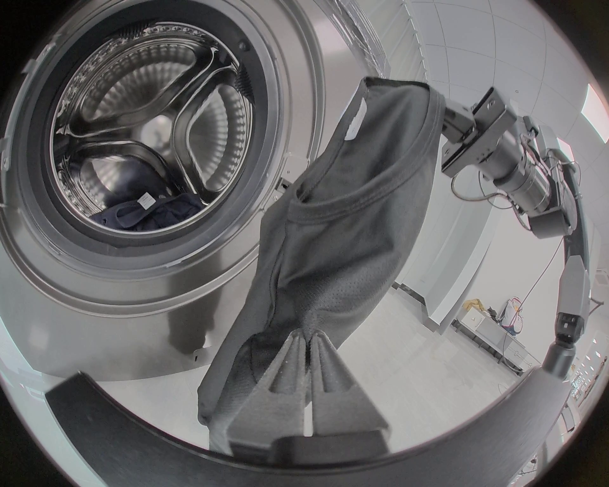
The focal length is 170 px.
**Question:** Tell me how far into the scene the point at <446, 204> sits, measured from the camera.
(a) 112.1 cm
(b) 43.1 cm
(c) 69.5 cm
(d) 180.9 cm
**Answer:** (d) 180.9 cm

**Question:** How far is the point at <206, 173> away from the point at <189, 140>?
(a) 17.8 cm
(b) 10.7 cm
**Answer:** (b) 10.7 cm

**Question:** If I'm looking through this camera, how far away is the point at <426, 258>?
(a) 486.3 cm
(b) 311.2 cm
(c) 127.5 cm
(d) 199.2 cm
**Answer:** (d) 199.2 cm

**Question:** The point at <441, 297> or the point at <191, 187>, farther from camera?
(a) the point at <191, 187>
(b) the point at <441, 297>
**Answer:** (b) the point at <441, 297>

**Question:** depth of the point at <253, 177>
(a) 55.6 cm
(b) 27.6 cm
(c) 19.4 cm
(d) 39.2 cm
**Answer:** (c) 19.4 cm

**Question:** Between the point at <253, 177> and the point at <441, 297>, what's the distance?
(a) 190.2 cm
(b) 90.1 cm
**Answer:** (a) 190.2 cm

